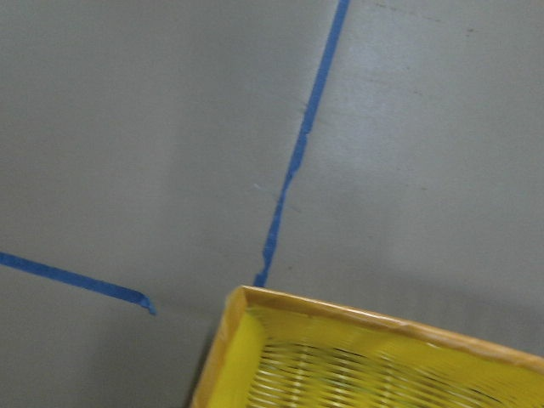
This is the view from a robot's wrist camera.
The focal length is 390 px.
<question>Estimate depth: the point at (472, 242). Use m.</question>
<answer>0.343 metres.</answer>
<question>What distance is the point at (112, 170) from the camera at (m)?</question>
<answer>0.348 metres.</answer>
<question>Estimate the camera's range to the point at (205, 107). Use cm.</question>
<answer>36.1 centimetres.</answer>
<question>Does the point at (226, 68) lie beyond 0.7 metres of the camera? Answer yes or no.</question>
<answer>No.</answer>
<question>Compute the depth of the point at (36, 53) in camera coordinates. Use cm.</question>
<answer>36.7 centimetres.</answer>
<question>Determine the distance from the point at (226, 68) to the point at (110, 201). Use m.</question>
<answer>0.161 metres.</answer>
